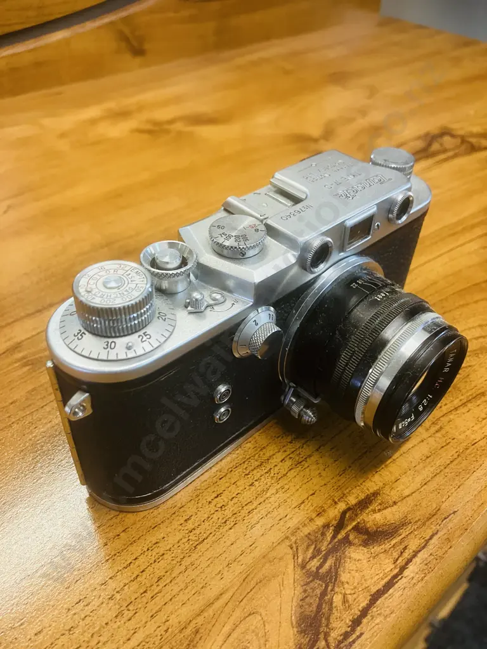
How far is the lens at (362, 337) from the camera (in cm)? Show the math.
Edges: (298, 303), (435, 408)
Physical span ~ 4.9 cm
Span in the image = sqrt((435 - 298)**2 + (408 - 303)**2) = 173 px
Focal length ~ 530 px
Distance from the camera = focal length * physical span / span in the image = 530 * 4.9 / 173 = 15.0 cm
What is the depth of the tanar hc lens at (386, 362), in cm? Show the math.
Edges: (308, 307), (437, 405)
Physical span ~ 4.6 cm
Span in the image = sqrt((437 - 308)**2 + (405 - 307)**2) = 162 px
Distance from the camera = focal length * physical span / span in the image = 530 * 4.6 / 162 = 15.0 cm
